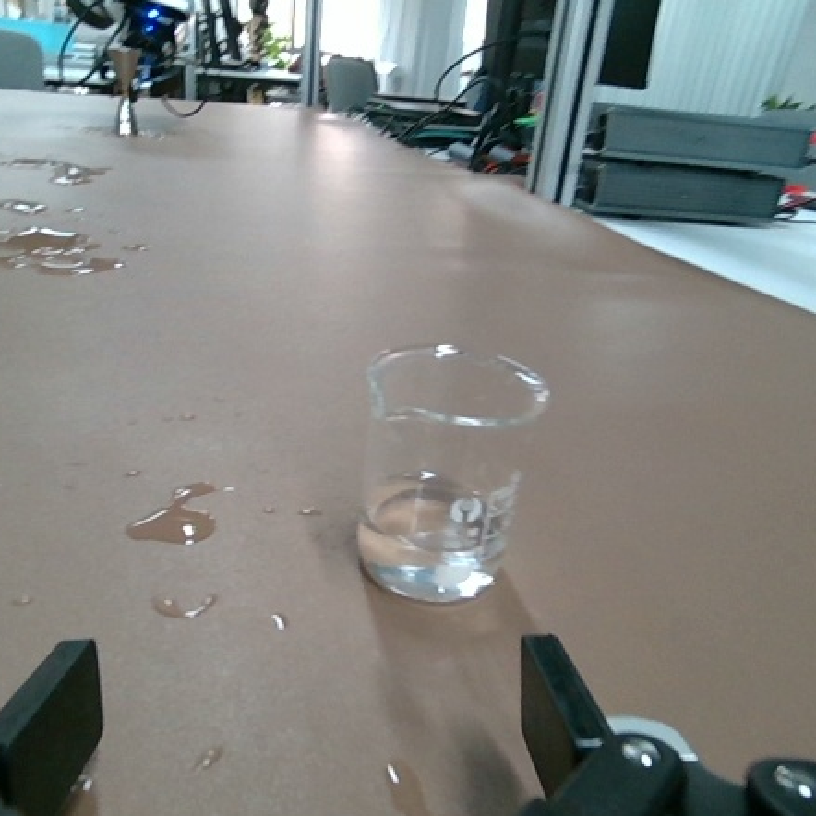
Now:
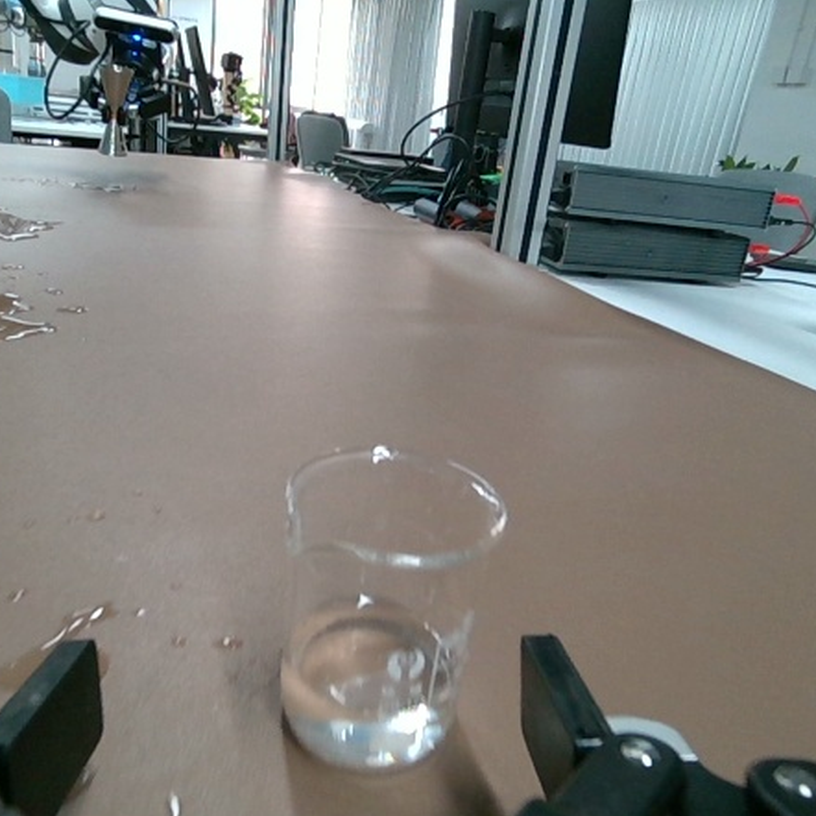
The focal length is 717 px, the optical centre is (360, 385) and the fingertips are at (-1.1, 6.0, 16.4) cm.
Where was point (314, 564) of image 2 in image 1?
[394, 426]
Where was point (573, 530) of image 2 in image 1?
[603, 435]
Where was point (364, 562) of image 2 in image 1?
[435, 421]
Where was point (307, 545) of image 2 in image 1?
[388, 411]
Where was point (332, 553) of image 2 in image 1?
[408, 416]
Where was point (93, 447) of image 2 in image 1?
[174, 363]
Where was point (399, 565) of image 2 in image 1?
[463, 425]
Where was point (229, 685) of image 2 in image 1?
[314, 542]
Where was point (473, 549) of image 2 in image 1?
[521, 418]
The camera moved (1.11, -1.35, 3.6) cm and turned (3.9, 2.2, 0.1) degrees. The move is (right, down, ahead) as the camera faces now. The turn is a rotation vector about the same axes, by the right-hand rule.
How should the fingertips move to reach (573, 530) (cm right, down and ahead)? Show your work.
In image 1: (603, 435)
Lens distortion: small
Corrected for the turn = (603, 435) rotated by (-3.9, -2.2, -0.1) degrees = (574, 483)
Parallax in y = 483 - 530 = -47 px
Pixels from centre = 483 - 385 = 98 px
Depth = (focal length × move down - pixels from centre × move ahead) / parallax = (717 × (-1.35) - 98 × 3.6) / (-47) = (-967.95 - 352.8) / (-47) = -1320.75 / (-47) = 28.1 cm
Right of the camera = (x - centre x) × depth / focal length = (573 - 360) × 28.1 / 717 = 8.3 cm
Down from the camera = (y - centre y) × depth / focal length = (530 - 385) × 28.1 / 717 = 5.7 cm
Offset = (right, down, depth) - fingertips = (8.3, 5.7, 28.1) - (-1.1, 6.0, 16.4) = (9.4, -0.3, 11.7) cm
If I closed now, would that point be between the fingertips? no
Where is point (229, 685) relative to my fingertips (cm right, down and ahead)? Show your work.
In image 1: (314, 542)
Lens distortion: small
Corrected for the turn = (314, 542) rotated by (-3.9, -2.2, -0.1) degrees = (286, 595)
Parallax in y = 595 - 685 = -90 px
Pixels from centre = 595 - 385 = 210 px
Depth = (focal length × move down - pixels from centre × move ahead) / parallax = (717 × (-1.35) - 210 × 3.6) / (-90) = (-967.95 - 756) / (-90) = -1723.95 / (-90) = 19.2 cm
Right of the camera = (x - centre x) × depth / focal length = (229 - 360) × 19.2 / 717 = -3.5 cm
Down from the camera = (y - centre y) × depth / focal length = (685 - 385) × 19.2 / 717 = 8.0 cm
Offset = (right, down, depth) - fingertips = (-3.5, 8.0, 19.2) - (-1.1, 6.0, 16.4) = (-2.4, 2.0, 2.8) cm
If I closed now, would that point be between the fingertips? no
